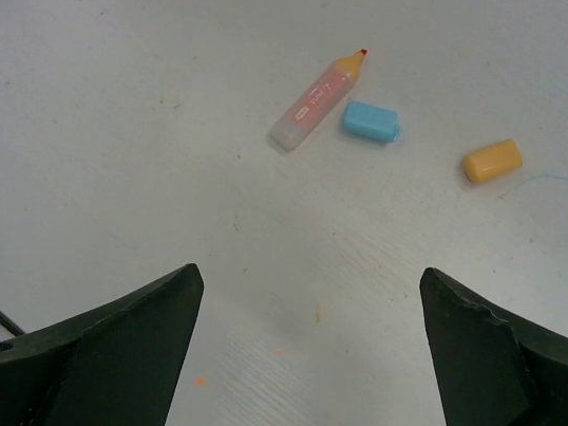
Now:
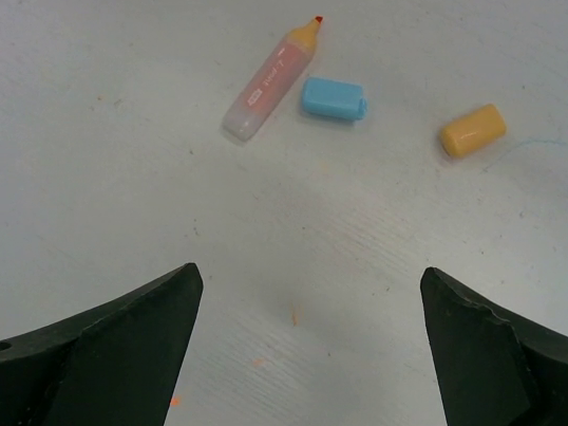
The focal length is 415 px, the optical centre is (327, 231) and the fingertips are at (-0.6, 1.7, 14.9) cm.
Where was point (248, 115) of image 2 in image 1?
[294, 128]
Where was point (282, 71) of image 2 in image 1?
[328, 93]
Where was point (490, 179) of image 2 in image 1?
[505, 205]
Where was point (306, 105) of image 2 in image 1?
[346, 124]
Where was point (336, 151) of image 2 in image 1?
[369, 168]
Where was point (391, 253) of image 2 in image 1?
[411, 263]
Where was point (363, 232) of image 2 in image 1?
[388, 242]
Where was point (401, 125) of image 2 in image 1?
[429, 150]
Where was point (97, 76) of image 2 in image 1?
[161, 82]
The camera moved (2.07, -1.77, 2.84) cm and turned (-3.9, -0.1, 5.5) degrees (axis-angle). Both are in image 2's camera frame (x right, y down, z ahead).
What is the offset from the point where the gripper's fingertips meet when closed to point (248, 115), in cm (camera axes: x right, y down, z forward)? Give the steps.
In image 1: (294, 128)
Lens distortion: small
Without the rotation = (294, 128) rotated by (3.9, 0.1, -5.5) degrees = (283, 101)
Parallax in x = 283 - 248 = 35 px
Pixels from centre = 283 - 327 = -44 px
Depth = (focal length × move right - pixels from centre × move ahead) / parallax = (415 × 2.07 - (-44) × 2.84) / 35 = (859.05 - (-124.96)) / 35 = 984.01 / 35 = 28.1 cm
Right of the camera = (x - centre x) × depth / focal length = (248 - 327) × 28.1 / 415 = -5.3 cm
Down from the camera = (y - centre y) × depth / focal length = (115 - 231) × 28.1 / 415 = -7.9 cm
Offset = (right, down, depth) - fingertips = (-5.3, -7.9, 28.1) - (-0.6, 1.7, 14.9) = (-4.7, -9.6, 13.2) cm
Is that point where the fingertips would close? no
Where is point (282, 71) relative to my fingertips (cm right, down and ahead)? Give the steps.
In image 1: (328, 93)
Lens distortion: small
Without the rotation = (328, 93) rotated by (3.9, 0.1, -5.5) degrees = (314, 61)
Parallax in x = 314 - 282 = 32 px
Pixels from centre = 314 - 327 = -13 px
Depth = (focal length × move right - pixels from centre × move ahead) / parallax = (415 × 2.07 - (-13) × 2.84) / 32 = (859.05 - (-36.92)) / 32 = 895.97 / 32 = 28.0 cm
Right of the camera = (x - centre x) × depth / focal length = (282 - 327) × 28.0 / 415 = -3.0 cm
Down from the camera = (y - centre y) × depth / focal length = (71 - 231) × 28.0 / 415 = -10.8 cm
Offset = (right, down, depth) - fingertips = (-3.0, -10.8, 28.0) - (-0.6, 1.7, 14.9) = (-2.4, -12.5, 13.1) cm
Is that point where the fingertips would close? no
